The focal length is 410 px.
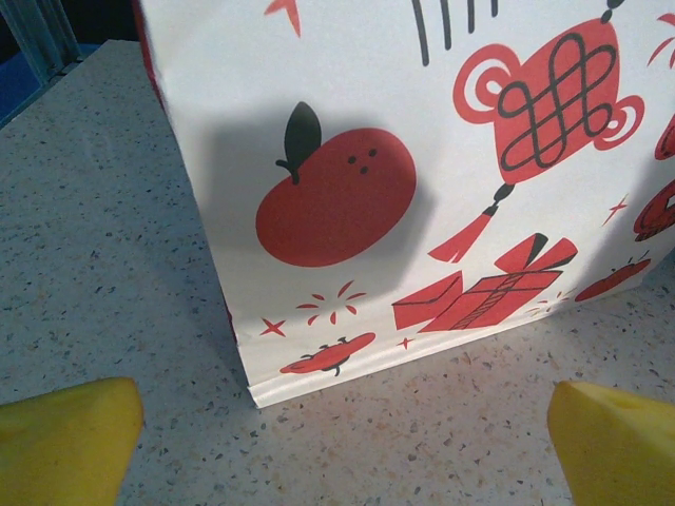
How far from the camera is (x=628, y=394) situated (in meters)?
0.082

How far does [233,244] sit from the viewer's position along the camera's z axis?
92mm

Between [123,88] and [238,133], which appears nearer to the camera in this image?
[238,133]

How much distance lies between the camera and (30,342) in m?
0.184

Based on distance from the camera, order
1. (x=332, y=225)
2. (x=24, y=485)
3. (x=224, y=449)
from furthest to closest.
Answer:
1. (x=224, y=449)
2. (x=332, y=225)
3. (x=24, y=485)

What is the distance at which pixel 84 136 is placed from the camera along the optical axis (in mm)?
295

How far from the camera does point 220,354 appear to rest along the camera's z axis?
184mm

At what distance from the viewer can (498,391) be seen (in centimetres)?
17.7

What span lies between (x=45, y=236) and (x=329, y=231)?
0.677 ft

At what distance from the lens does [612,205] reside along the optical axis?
0.140 m

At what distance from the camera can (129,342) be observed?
0.186m

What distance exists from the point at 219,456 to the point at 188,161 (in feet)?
0.412

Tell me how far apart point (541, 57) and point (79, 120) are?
0.332 meters

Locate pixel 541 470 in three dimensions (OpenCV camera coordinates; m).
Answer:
(0.079, 0.084, 0.156)

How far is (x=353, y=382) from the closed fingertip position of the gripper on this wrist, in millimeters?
88

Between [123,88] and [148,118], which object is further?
[123,88]

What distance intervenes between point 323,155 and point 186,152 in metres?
0.026

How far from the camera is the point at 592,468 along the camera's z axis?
7.8 centimetres

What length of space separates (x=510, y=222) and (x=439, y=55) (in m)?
0.065

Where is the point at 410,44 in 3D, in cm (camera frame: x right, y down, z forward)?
(1.3, -3.7, 7.4)

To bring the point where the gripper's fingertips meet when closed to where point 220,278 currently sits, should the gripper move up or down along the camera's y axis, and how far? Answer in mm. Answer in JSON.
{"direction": "up", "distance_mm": 28}

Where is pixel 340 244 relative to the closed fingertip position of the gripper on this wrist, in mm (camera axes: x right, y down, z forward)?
(-1, -36, 11)

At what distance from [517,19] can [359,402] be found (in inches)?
5.72

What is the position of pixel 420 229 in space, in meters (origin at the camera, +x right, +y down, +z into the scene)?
(0.022, -0.006, 0.111)

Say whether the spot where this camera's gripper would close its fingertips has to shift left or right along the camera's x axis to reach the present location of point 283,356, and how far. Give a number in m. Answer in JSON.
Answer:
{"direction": "left", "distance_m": 0.020}

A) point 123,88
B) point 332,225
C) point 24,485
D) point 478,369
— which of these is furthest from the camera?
point 123,88
